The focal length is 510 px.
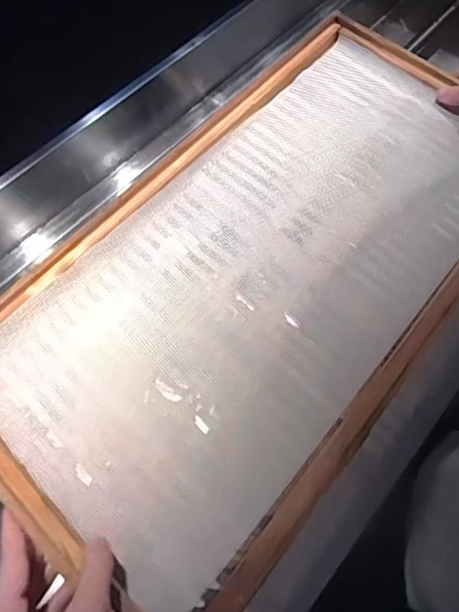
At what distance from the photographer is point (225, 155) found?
1.690ft

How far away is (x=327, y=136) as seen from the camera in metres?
0.519

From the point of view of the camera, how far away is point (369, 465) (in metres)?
0.680

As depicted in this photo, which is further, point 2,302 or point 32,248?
point 32,248

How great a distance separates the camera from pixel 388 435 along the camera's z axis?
0.686 m

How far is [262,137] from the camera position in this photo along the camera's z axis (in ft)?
1.711

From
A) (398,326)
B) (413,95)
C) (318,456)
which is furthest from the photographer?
(413,95)

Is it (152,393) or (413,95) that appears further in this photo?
(413,95)

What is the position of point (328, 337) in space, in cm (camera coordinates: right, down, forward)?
(8.8, 2.6, 45.4)

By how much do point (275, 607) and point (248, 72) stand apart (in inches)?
28.14

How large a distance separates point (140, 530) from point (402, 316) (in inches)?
10.62

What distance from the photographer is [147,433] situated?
43.6 centimetres

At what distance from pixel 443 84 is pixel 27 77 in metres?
0.458

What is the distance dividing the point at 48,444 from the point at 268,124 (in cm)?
36.3

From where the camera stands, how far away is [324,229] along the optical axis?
18.98 inches

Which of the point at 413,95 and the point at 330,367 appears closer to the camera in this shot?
the point at 330,367

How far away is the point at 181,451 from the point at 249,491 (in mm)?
61

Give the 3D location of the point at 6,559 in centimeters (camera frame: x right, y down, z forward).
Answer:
(-14.4, 16.1, 38.5)

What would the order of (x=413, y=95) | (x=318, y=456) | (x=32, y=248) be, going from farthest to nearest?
(x=32, y=248) → (x=413, y=95) → (x=318, y=456)

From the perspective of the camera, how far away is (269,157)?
515 millimetres

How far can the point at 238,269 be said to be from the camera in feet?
1.566

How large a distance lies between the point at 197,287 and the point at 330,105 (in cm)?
25.4

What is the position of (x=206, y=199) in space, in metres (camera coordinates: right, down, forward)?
(-0.023, -0.108, 0.502)
